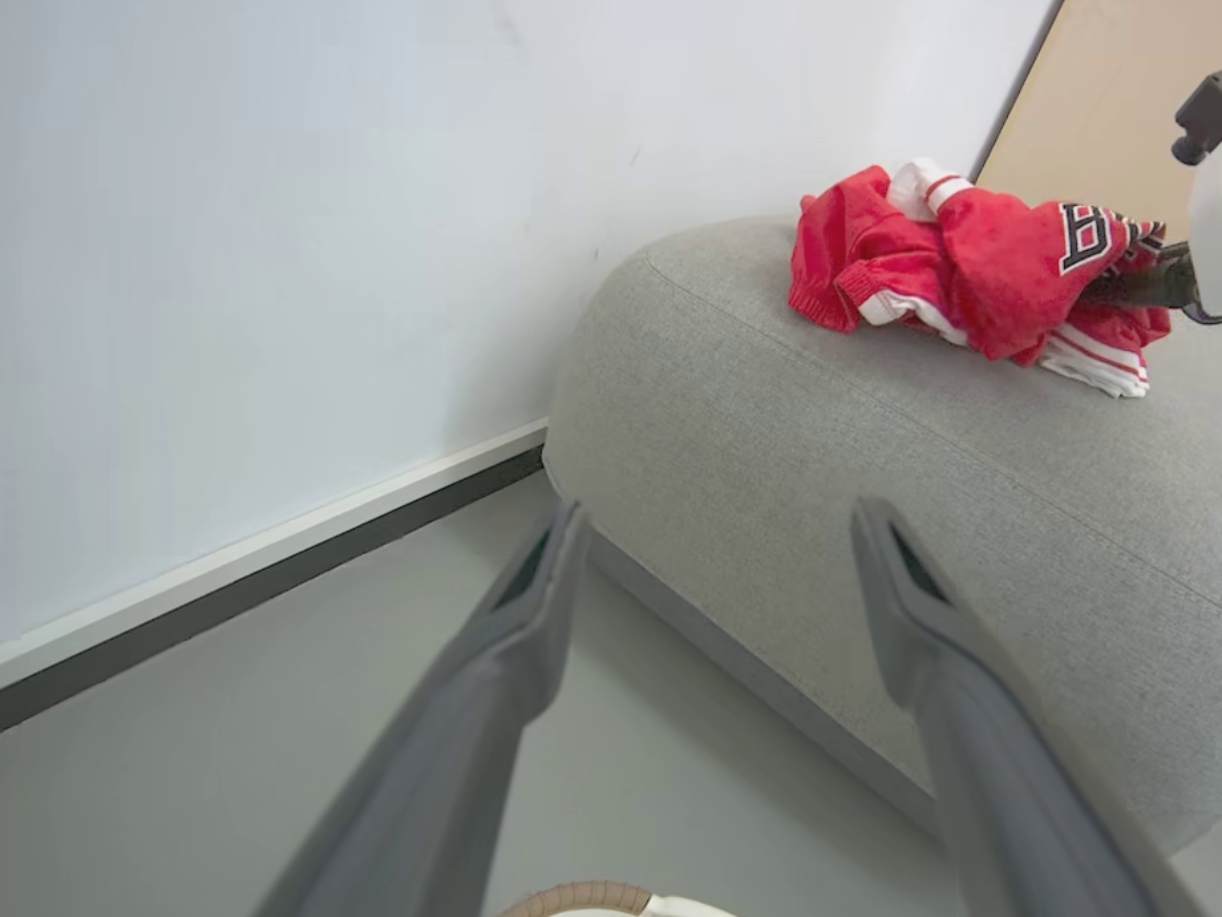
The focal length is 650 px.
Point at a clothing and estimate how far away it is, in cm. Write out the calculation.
Pixel: (967, 265)
Endpoints: (968, 347), (1002, 193)
Apparent size = √((1002 − 968)² + (347 − 193)²) = 158 px
Actual size ≈ 9.4 cm
Distance from the camera = focal length × actual size ÷ apparent size = 650 × 9.4 ÷ 158 = 38.7 cm
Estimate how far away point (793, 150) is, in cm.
82.3
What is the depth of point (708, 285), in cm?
46.7
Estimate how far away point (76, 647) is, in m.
0.406
